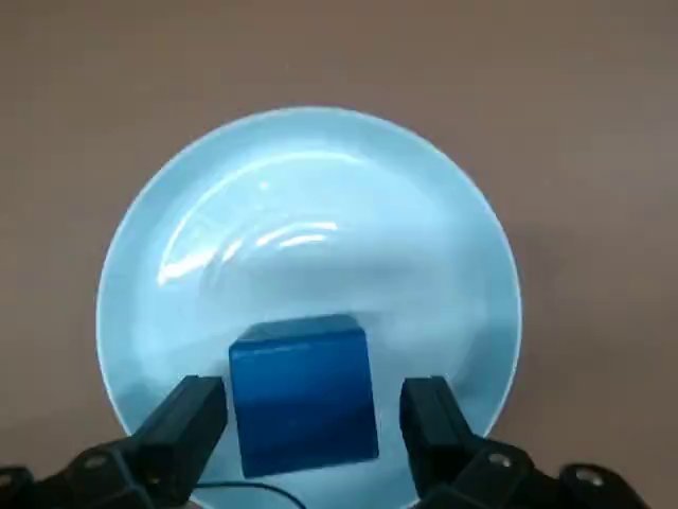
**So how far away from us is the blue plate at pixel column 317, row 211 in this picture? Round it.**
20 cm

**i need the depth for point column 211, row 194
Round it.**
19 cm

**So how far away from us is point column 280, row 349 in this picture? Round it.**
15 cm

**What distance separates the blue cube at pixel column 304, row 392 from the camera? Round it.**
15 cm

